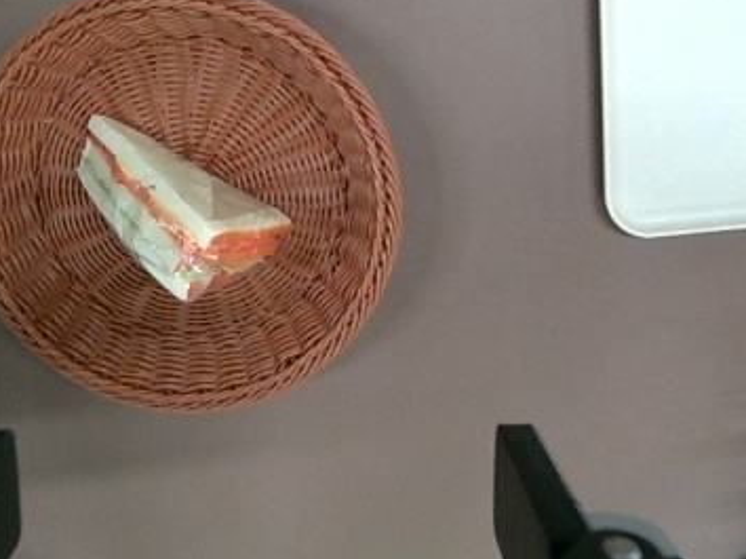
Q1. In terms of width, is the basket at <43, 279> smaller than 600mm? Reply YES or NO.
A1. YES

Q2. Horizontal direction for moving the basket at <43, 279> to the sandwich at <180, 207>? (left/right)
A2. right

